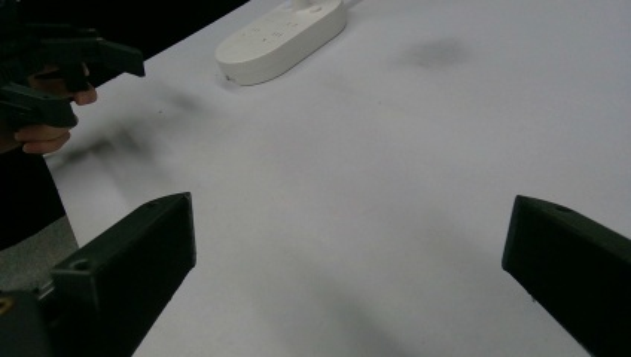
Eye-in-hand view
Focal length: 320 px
distance from camera to the spot at (x=125, y=146) (cm)	35.6
the spot at (x=67, y=133) z distance from camera (cm)	33.2
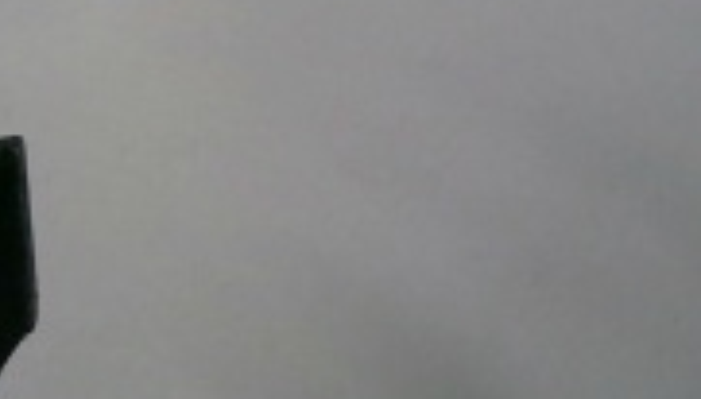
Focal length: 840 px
distance from camera to the spot at (x=385, y=350) (cm)	18.7
the spot at (x=67, y=129) z distance from camera (cm)	25.7
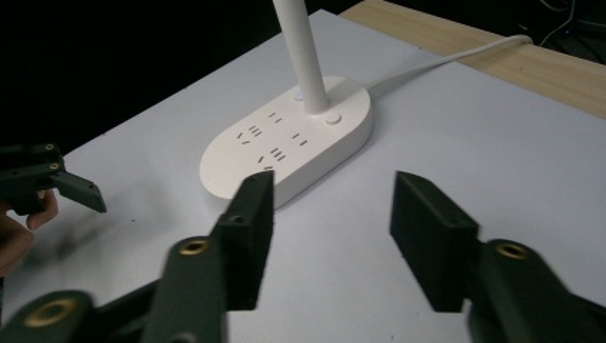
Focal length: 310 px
distance from camera to the spot at (x=460, y=120) (cm)	28.8
the spot at (x=162, y=163) z distance from camera (cm)	36.1
